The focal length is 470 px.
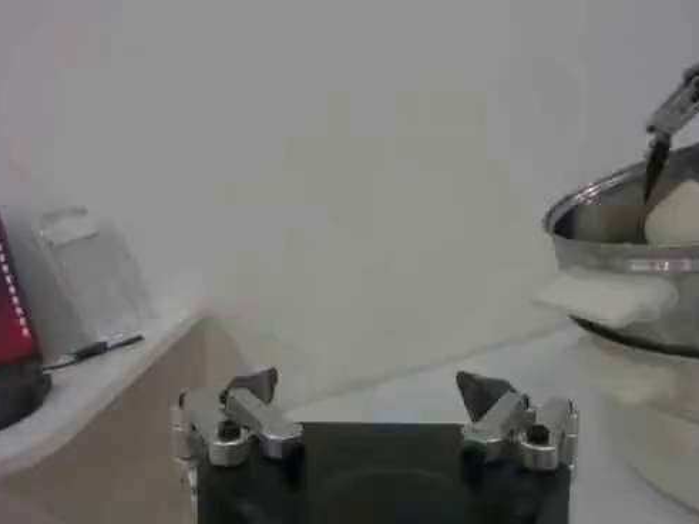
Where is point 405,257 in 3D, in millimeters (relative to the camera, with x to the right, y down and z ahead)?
(81, -7, 684)

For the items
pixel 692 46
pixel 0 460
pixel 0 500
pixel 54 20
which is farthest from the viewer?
pixel 0 500

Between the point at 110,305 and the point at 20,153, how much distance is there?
10.38 inches

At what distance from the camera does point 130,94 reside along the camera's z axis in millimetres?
663

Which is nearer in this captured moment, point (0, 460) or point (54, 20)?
point (0, 460)

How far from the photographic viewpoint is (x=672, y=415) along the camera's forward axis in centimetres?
32.8

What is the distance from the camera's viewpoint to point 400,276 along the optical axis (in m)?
0.692

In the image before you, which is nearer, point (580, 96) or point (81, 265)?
point (580, 96)

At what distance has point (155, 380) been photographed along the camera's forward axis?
776 mm

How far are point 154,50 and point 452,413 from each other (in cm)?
62.9

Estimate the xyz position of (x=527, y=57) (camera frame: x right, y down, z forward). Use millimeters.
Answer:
(228, -262, 601)

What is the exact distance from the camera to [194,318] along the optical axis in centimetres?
69.6

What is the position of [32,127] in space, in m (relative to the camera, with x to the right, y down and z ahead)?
(-0.469, -0.199, 0.686)

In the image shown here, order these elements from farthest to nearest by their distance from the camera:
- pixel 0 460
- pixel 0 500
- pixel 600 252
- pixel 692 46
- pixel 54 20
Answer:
pixel 0 500
pixel 54 20
pixel 692 46
pixel 0 460
pixel 600 252

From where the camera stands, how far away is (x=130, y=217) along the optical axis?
27.83 inches

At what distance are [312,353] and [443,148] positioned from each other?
1.195 ft

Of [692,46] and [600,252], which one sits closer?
[600,252]

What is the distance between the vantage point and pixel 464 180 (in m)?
0.649

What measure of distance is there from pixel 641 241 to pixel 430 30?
364 mm

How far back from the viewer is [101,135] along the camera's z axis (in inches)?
26.78

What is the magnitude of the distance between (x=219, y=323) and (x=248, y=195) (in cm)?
20.9

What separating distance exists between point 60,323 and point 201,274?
10.40 inches

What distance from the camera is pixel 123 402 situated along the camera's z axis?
795 mm
